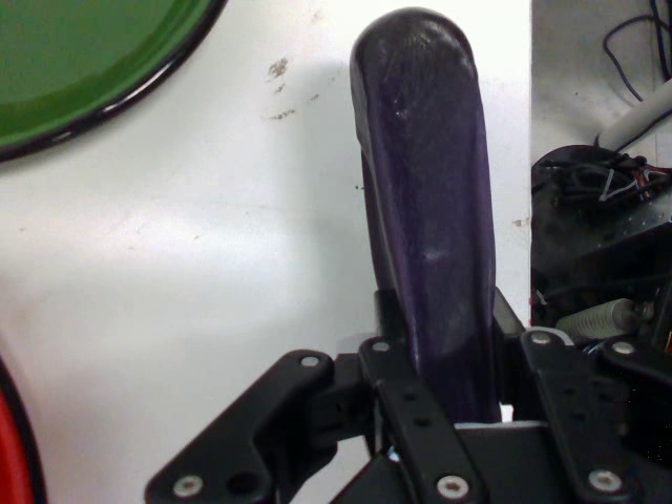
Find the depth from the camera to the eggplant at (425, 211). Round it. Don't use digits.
seventeen centimetres

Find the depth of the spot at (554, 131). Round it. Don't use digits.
eighty-nine centimetres

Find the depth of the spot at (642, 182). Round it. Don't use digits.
sixty-eight centimetres

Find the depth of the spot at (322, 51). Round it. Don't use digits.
twenty-six centimetres

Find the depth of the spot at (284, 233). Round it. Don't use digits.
twenty-four centimetres

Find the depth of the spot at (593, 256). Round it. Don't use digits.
sixty-six centimetres

